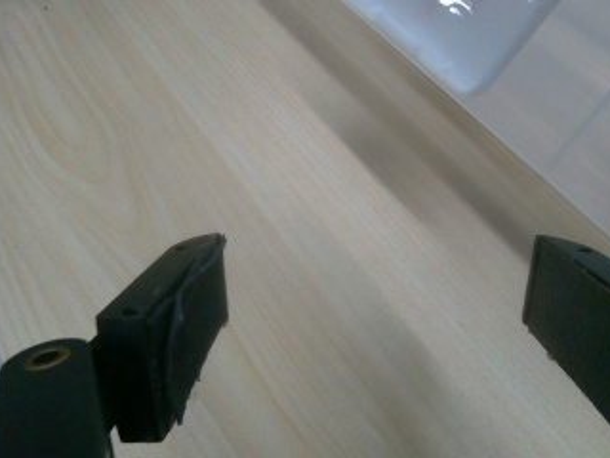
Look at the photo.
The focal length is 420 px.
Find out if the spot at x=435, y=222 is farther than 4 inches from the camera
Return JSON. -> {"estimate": true}
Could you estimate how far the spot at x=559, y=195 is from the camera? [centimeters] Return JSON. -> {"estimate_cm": 17}
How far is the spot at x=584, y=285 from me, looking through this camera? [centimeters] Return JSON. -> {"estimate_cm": 8}
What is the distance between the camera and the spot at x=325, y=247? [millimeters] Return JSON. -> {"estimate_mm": 165}
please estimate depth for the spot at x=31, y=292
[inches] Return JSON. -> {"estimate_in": 6}
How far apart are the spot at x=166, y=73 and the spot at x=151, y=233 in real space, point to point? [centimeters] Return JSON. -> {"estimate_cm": 8}
